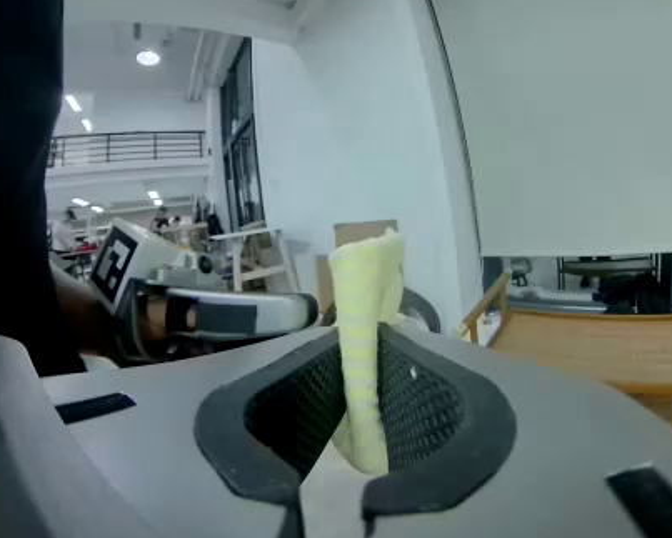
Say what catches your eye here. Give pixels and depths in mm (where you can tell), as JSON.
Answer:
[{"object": "shelf", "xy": [634, 355]}, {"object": "cloth", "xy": [366, 332], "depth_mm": 100}]

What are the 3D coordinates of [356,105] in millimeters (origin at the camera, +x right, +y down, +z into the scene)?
(107, -964, 1289)

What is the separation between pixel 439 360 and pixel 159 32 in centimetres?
630.5

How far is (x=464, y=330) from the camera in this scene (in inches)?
22.20

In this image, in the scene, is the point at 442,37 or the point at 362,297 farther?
the point at 442,37

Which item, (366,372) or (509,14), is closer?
(366,372)

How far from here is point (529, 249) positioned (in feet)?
3.08

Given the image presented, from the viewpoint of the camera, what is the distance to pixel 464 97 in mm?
939

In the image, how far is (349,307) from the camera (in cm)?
10.2

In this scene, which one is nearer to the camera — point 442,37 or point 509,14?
point 509,14

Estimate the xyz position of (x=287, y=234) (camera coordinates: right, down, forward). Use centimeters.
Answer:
(-47.8, -33.3, 246.7)

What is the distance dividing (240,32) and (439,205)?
198.6 cm

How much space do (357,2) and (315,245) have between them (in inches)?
70.23

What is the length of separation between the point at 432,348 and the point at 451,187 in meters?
1.09

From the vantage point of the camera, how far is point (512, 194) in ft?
3.04

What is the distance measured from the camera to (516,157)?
2.817 ft

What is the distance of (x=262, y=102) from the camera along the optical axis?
2396 mm

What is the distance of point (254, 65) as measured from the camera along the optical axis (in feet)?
8.04
